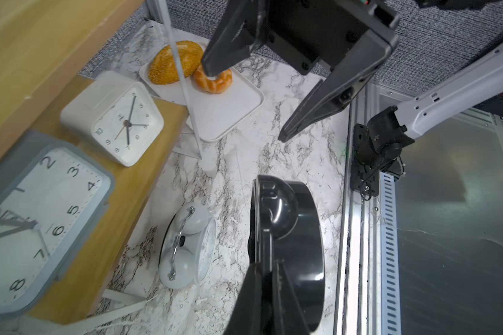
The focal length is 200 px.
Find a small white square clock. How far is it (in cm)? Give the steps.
Location: (120, 122)
Endpoints: (94, 145), (137, 81)
Span in pixels = √((137 - 94)² + (145 - 81)²) = 77 px
Actual span ≈ 8.4 cm
Depth = focal length · actual span / span in pixels = 200 · 8.4 / 77 = 21.8 cm
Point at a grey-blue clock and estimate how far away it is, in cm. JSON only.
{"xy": [34, 220], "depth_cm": 18.1}
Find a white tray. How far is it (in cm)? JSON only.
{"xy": [234, 110], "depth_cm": 53.7}
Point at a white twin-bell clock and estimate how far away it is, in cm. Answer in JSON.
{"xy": [188, 248], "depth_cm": 28.4}
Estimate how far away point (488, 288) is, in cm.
44.4
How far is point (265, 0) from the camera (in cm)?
15.4
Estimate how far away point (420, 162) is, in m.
0.564
